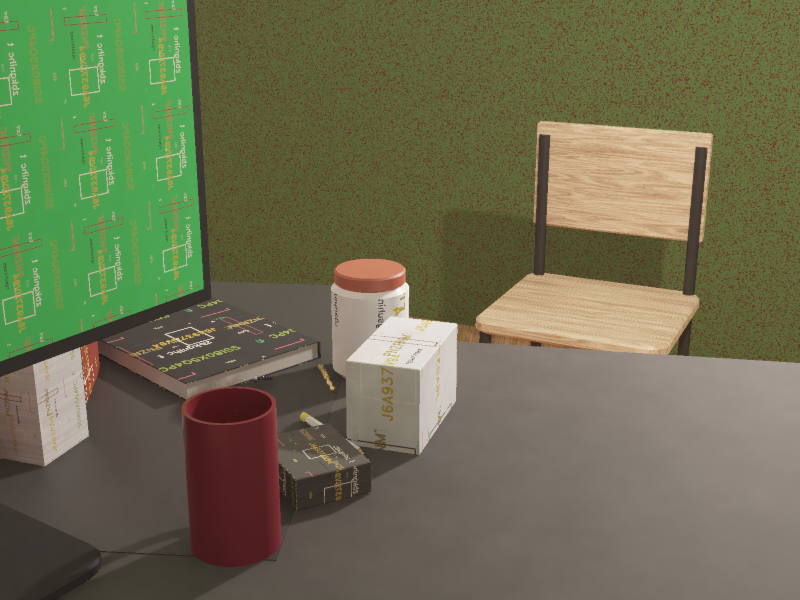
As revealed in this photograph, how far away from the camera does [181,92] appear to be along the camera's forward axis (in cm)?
86.8

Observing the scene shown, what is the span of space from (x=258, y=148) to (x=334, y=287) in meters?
2.92

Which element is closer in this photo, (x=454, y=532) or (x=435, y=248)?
(x=454, y=532)

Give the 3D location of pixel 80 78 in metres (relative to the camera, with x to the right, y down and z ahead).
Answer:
(-0.229, -0.159, 0.785)

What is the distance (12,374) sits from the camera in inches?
36.14

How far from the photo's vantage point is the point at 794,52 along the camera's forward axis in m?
3.08

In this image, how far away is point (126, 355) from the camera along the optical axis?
1.14 m

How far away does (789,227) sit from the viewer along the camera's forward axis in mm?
3227

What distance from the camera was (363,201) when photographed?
3.82 meters

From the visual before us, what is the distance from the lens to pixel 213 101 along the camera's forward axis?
3.96 metres

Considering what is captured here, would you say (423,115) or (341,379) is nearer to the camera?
(341,379)

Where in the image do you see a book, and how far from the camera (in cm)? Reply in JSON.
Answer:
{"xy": [207, 348], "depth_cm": 114.9}

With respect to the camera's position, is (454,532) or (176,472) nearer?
(454,532)

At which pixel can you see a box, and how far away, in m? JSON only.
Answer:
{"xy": [320, 467], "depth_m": 0.877}

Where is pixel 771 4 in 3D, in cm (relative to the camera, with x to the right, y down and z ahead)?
(104.4, -83.0, 307.2)

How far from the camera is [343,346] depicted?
1104 mm

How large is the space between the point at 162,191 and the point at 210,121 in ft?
10.55

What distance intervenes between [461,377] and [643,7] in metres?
2.39

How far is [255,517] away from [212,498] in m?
0.04
